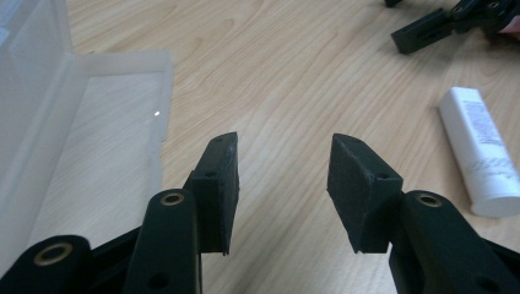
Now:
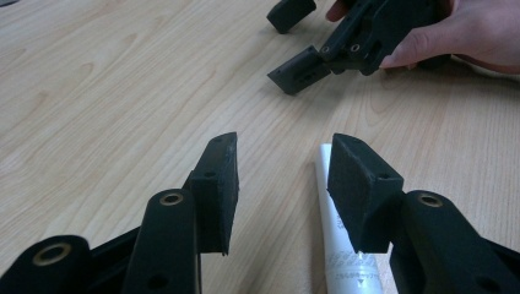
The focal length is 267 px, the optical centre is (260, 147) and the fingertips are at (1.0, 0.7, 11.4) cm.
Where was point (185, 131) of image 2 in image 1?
[323, 75]
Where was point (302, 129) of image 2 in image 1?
[421, 81]
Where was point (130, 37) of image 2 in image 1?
[259, 1]
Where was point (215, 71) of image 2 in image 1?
[337, 32]
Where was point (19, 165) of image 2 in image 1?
[195, 87]
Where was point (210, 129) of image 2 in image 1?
[343, 75]
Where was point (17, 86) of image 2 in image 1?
[178, 31]
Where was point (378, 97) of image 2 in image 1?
[485, 63]
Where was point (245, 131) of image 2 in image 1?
[373, 79]
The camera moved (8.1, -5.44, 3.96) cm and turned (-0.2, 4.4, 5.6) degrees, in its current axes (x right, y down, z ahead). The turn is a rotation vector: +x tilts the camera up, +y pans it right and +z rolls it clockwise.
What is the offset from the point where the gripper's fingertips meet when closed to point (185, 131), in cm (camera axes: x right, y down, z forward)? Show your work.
Same point in image 1: (323, 75)
Lens distortion: small
With the camera's turn undone = (323, 75) rotated by (0.2, -4.4, -5.6) degrees = (295, 70)
Disparity in x = 295 − 185 = 110 px
Pixels from centre = 295 − 260 = 35 px
Depth = (focal length × move right − pixels from centre × move ahead) ÷ disparity = (267 × 8.1 − 35 × 3.96) ÷ 110 = (2162.7 − 138.6) ÷ 110 = 2024.1 ÷ 110 = 18.4 cm
Right of the camera = (x − centre x) × depth ÷ focal length = (185 − 260) × 18.4 ÷ 267 = -5.2 cm
Down from the camera = (y − centre y) × depth ÷ focal length = (131 − 147) × 18.4 ÷ 267 = -1.1 cm
From the fingertips = (right, down, depth) − fingertips = (-5.2, -1.1, 18.4) − (1.0, 0.7, 11.4) = (-6.2, -1.8, 7.0) cm
Between the fingers? no
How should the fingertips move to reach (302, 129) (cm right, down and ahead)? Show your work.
Same point in image 1: (421, 81)
Lens distortion: small
With the camera's turn undone = (421, 81) rotated by (0.2, -4.4, -5.6) degrees = (388, 69)
Disparity in x = 388 − 302 = 86 px
Pixels from centre = 388 − 260 = 128 px
Depth = (focal length × move right − pixels from centre × move ahead) ÷ disparity = (267 × 8.1 − 128 × 3.96) ÷ 86 = (2162.7 − 506.88) ÷ 86 = 1655.82 ÷ 86 = 19.3 cm
Right of the camera = (x − centre x) × depth ÷ focal length = (302 − 260) × 19.3 ÷ 267 = 3.0 cm
Down from the camera = (y − centre y) × depth ÷ focal length = (129 − 147) × 19.3 ÷ 267 = -1.3 cm
From the fingertips = (right, down, depth) − fingertips = (3.0, -1.3, 19.3) − (1.0, 0.7, 11.4) = (2.0, -2.0, 7.9) cm
Between the fingers? no
